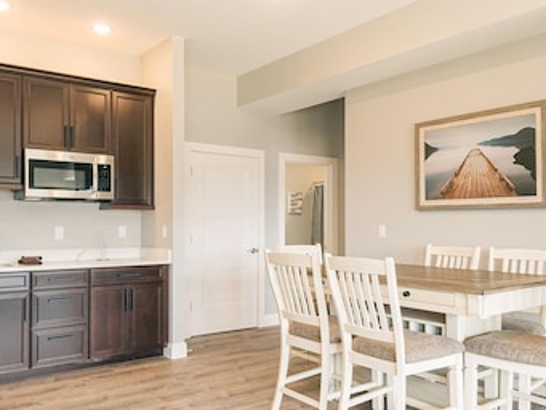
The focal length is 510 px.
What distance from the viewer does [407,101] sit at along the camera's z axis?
4.42 meters

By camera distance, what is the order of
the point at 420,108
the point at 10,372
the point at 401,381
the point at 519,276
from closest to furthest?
1. the point at 401,381
2. the point at 519,276
3. the point at 10,372
4. the point at 420,108

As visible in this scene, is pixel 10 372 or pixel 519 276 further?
pixel 10 372

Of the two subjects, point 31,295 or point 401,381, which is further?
point 31,295

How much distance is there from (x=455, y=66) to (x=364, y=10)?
2.74 feet

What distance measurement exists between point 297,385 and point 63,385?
1711 mm

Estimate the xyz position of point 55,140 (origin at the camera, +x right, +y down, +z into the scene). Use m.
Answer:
(-1.80, -0.53, 4.15)

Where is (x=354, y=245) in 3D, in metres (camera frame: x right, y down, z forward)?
(0.77, 0.40, 4.80)

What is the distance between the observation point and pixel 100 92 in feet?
14.5

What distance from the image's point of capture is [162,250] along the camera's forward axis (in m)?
4.54

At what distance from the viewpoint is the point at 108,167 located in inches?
173

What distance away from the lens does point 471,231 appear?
12.8ft

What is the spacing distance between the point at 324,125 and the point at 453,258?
303cm

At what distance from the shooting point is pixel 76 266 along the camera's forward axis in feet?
12.8

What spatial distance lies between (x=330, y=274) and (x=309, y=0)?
219cm

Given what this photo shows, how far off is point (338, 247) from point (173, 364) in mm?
2837

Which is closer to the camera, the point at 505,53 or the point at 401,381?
the point at 401,381

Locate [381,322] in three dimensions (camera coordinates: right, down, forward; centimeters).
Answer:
(53, 58, 246)

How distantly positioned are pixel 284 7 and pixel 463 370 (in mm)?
2819

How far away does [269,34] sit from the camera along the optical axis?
14.5 ft

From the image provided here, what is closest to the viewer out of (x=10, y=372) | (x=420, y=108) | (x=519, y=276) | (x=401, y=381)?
(x=401, y=381)

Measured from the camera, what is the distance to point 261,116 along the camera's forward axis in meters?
5.81

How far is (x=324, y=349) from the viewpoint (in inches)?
109
